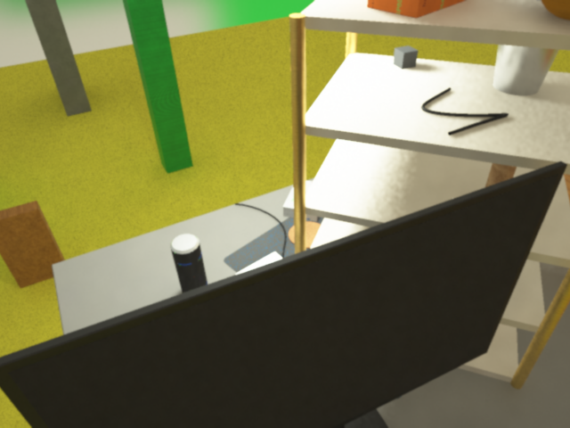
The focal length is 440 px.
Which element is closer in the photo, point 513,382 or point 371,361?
point 371,361

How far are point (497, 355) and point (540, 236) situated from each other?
265 millimetres

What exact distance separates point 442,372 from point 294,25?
485mm

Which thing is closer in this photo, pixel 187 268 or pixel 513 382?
pixel 513 382

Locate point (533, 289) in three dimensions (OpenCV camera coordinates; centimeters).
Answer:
(38.6, 11.7, 68.9)

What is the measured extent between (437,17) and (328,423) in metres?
0.48

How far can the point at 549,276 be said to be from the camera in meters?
0.90

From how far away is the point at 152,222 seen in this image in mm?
2350

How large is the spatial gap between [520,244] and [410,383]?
0.23 m

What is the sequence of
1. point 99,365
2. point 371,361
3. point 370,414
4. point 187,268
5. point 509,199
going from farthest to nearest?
point 187,268 > point 370,414 > point 371,361 > point 509,199 > point 99,365

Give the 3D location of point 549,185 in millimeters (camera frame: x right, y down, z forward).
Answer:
(266, -29, 446)

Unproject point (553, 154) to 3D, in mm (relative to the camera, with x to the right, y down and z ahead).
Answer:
(303, -67, 499)

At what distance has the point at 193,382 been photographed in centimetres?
37.6

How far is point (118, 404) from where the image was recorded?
13.78 inches

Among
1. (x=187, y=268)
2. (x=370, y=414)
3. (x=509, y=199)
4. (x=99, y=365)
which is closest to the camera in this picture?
(x=99, y=365)

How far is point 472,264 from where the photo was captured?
47.0 cm

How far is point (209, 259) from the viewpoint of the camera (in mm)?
973

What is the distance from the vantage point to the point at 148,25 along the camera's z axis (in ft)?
7.24

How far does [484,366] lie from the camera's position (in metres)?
0.73

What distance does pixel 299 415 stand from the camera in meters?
0.49

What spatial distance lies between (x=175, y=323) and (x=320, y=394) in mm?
232

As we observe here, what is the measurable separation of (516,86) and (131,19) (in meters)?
2.02
